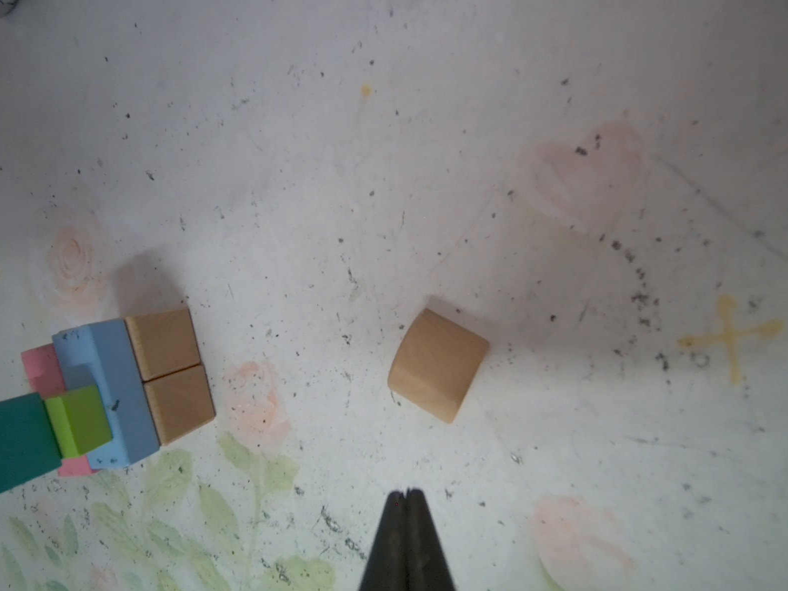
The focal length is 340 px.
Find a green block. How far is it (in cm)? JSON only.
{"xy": [76, 409], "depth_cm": 13.6}
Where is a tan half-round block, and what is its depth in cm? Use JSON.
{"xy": [439, 357], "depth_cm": 12.3}
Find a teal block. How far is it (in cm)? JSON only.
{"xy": [12, 442], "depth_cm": 12.6}
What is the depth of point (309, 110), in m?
0.141
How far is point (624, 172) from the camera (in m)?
0.109
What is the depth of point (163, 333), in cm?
16.7
